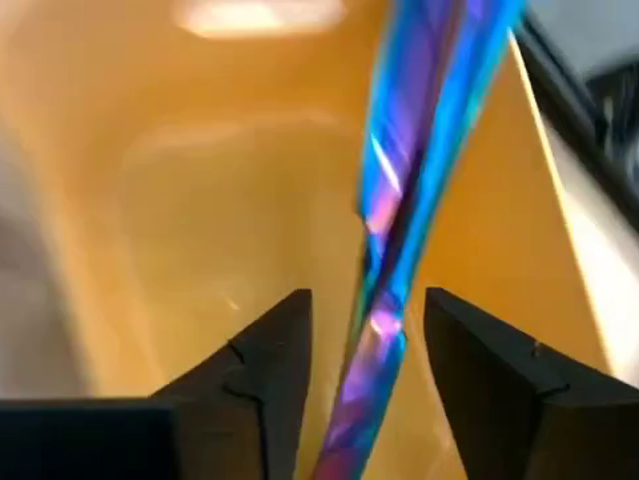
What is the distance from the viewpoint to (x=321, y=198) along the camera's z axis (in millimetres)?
192

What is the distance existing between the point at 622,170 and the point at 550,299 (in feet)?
0.49

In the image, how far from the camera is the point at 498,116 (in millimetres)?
151

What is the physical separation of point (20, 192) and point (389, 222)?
0.432 ft

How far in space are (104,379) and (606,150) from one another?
0.28 metres

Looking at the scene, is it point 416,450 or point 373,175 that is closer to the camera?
point 373,175

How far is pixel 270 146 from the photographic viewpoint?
7.28 inches

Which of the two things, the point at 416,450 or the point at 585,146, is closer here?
the point at 416,450

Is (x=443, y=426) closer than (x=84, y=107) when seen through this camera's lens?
No

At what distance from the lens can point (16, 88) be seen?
0.516 feet

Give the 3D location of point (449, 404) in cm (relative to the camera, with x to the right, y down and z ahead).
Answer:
(2.7, 3.5, 9.0)

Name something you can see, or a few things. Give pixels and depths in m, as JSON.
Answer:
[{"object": "blue iridescent utensil", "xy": [414, 174], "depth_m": 0.098}]

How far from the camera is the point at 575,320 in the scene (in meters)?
0.14

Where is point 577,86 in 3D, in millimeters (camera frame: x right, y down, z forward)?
(151, -90, 246)

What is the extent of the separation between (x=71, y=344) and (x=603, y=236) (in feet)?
0.94

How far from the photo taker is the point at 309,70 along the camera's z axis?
0.594ft

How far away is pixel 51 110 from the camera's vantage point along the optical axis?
0.16 m

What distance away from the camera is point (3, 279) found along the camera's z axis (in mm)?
148
